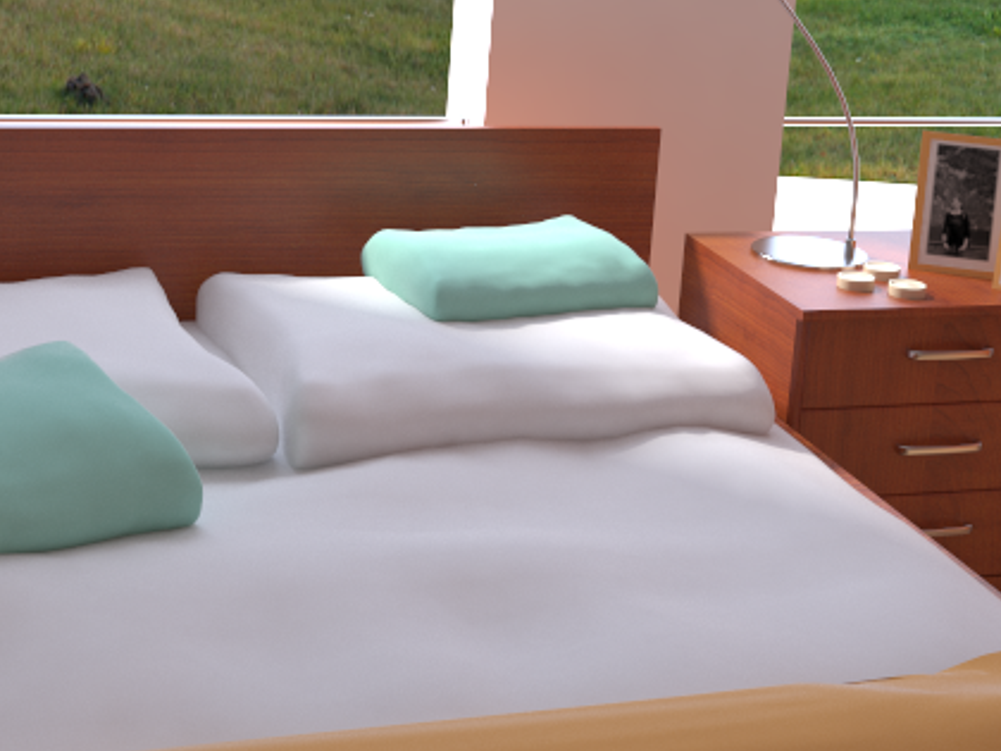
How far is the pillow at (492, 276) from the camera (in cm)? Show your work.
Edge pixels: (367, 276), (640, 257)
Actual size ≈ 36.2 cm
Size in the image = √((640 − 367)² + (276 − 257)²) = 274 px
Focal length ≈ 2110 px
Depth = focal length × actual size ÷ size in the image = 2110 × 36.2 ÷ 274 = 278.8 cm
